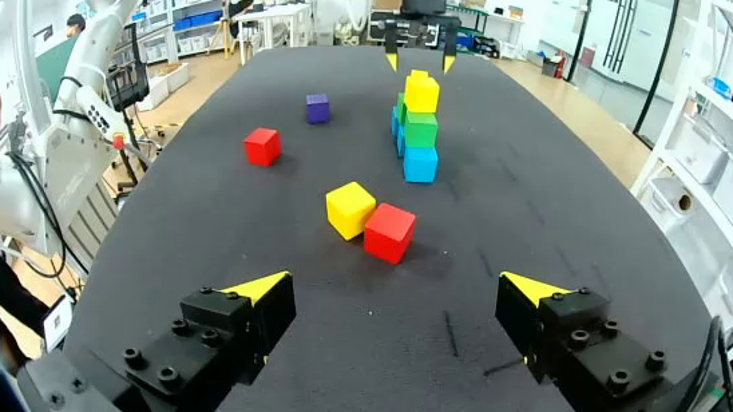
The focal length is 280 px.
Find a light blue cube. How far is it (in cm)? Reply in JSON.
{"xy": [422, 159], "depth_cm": 28.1}
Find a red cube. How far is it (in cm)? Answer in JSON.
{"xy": [389, 228], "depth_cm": 20.3}
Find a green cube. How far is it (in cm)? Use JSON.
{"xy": [419, 130], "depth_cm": 27.9}
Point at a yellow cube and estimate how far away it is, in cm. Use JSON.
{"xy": [351, 206], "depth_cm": 21.4}
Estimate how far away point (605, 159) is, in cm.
200.0
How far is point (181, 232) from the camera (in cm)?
19.9
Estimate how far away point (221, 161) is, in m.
0.285
